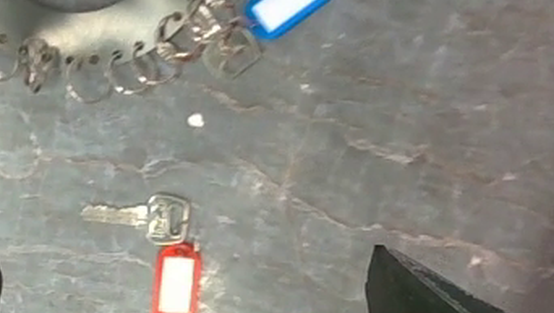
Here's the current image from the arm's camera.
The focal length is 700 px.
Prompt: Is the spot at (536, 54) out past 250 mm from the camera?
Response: yes

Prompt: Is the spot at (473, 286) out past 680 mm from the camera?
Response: no

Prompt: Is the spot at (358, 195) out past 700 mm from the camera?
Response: no

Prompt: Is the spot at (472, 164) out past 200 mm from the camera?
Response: yes

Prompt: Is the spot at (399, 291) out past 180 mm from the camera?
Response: no

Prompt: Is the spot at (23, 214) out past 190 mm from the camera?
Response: yes

